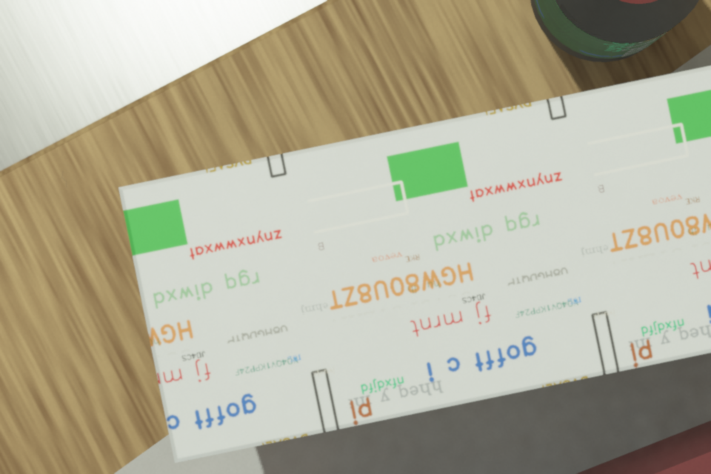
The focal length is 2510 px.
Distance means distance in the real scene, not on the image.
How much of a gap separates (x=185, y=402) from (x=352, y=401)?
1.34 inches

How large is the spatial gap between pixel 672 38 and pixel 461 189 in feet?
0.957

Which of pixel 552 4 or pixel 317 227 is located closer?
pixel 317 227

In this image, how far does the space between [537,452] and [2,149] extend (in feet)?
2.638

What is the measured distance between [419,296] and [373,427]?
0.279 m

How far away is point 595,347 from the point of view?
51.1cm

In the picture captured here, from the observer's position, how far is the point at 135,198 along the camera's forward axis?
51.1 centimetres

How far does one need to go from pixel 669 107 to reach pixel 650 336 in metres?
0.047

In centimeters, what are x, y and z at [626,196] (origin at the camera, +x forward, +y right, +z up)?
(51.1, 5.5, 0.8)

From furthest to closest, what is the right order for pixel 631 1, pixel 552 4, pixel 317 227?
pixel 552 4 > pixel 631 1 > pixel 317 227

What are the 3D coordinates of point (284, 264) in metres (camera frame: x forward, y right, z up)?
(0.511, -0.015, -0.006)

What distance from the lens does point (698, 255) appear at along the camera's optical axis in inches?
20.12

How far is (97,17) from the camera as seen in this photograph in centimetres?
153.3

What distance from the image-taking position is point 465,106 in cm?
78.7

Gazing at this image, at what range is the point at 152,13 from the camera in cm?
153.3

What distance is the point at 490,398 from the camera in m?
0.785

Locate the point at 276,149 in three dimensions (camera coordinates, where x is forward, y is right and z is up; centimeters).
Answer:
(78.7, -2.5, 2.7)

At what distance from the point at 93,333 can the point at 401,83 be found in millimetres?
124

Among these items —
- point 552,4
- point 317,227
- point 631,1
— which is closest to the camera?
point 317,227

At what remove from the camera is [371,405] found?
0.511 metres

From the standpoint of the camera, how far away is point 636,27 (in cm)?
70.3

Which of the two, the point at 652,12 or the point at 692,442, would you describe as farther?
the point at 692,442

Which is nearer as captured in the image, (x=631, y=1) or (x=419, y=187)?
(x=419, y=187)
